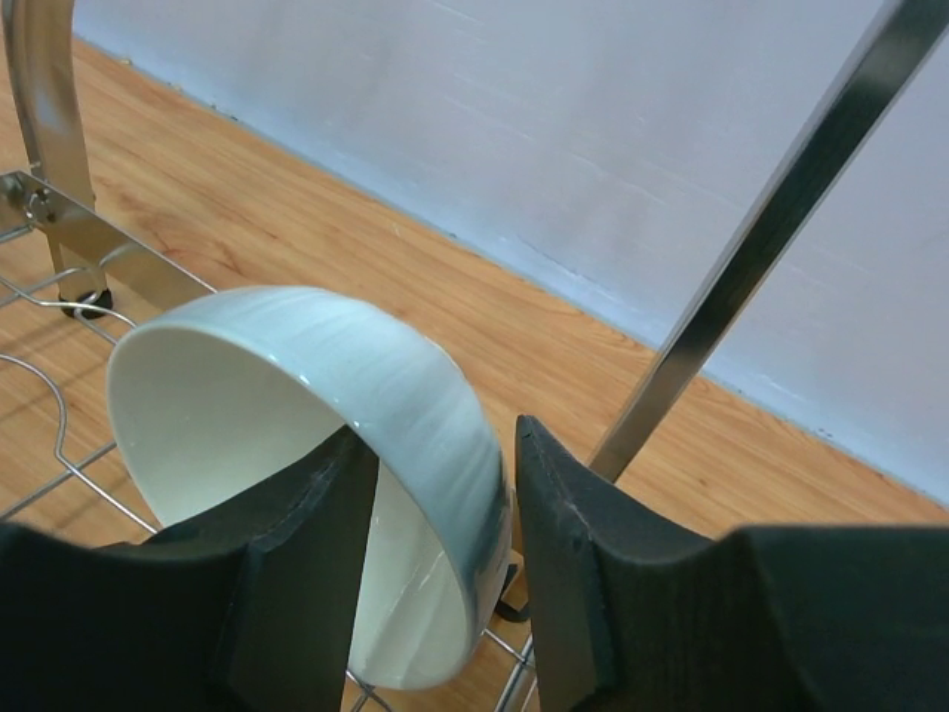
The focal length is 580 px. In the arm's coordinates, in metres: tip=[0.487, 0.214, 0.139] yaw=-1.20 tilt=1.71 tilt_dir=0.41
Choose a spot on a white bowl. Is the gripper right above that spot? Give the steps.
White bowl: pixel (266, 417)
Spot straight below the gripper: (445, 427)
Error right in the picture ≈ -0.049 m
Error up in the picture ≈ 0.022 m
Picture right, in the arm's axes = (cos(yaw), sin(yaw)) = (cos(-1.20), sin(-1.20)) = (0.362, -0.932)
Picture up, in the arm's axes = (-sin(yaw), cos(yaw)) = (0.932, 0.362)
Move = error right × picture right + error up × picture up = -0.049 × (0.362, -0.932) + 0.022 × (0.932, 0.362) = (0.003, 0.054) m
Goal = tip + move = (0.487, 0.214) + (0.003, 0.054) = (0.490, 0.268) m
Length of the move = √(0.003² + 0.054²) = 0.054 m
Lined up (within 0.02 m)? 0.054 ≥ 0.02, so no
